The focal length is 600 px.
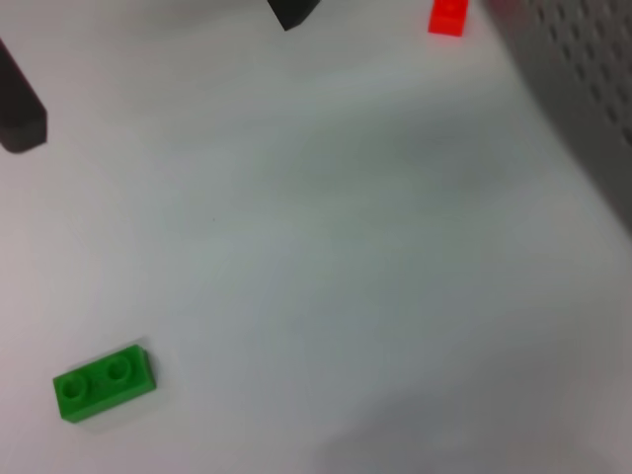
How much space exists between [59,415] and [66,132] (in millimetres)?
121

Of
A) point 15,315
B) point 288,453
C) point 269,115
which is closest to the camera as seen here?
point 288,453

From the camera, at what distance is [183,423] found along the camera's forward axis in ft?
0.670

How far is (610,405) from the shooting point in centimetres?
19.8

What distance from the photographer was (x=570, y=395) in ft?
0.657

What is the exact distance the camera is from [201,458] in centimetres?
19.9

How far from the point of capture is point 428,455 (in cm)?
19.5

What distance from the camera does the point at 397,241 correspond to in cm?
22.9

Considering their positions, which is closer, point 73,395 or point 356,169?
point 73,395

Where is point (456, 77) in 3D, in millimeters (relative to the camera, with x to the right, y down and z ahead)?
(58, -71, 261)

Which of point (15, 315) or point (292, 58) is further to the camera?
point (292, 58)

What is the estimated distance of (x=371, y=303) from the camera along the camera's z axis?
219 millimetres

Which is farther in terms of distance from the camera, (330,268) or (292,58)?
(292,58)

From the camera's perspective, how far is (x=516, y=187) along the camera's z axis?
236 mm

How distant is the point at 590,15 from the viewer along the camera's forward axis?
19.5 centimetres

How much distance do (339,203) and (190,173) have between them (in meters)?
0.064

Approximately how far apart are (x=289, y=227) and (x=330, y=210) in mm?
17

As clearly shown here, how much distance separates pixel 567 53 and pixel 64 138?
20.4cm

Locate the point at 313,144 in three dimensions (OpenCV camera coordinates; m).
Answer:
(-0.004, -0.040, 0.251)

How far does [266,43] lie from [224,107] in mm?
39

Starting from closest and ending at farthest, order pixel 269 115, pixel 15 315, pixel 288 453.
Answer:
pixel 288 453 < pixel 15 315 < pixel 269 115

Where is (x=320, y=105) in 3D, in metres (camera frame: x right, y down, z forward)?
(-0.001, -0.059, 0.259)

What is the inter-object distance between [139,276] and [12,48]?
0.141 m
